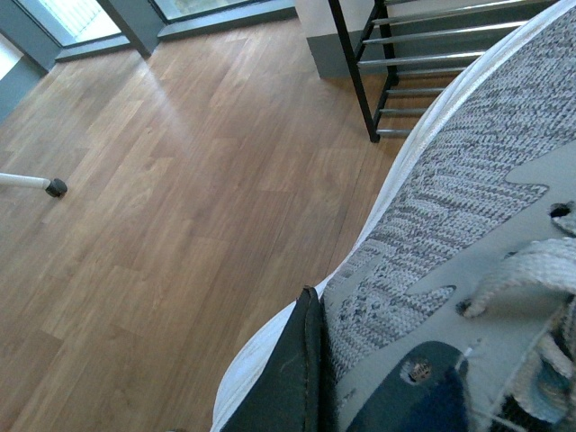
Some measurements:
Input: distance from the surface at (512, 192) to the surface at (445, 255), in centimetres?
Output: ~2.0 centimetres.
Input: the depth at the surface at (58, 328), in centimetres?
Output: ~88.3 centimetres.
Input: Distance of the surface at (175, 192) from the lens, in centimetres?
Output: ~98.1 centimetres.
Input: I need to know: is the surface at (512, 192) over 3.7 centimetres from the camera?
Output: Yes.
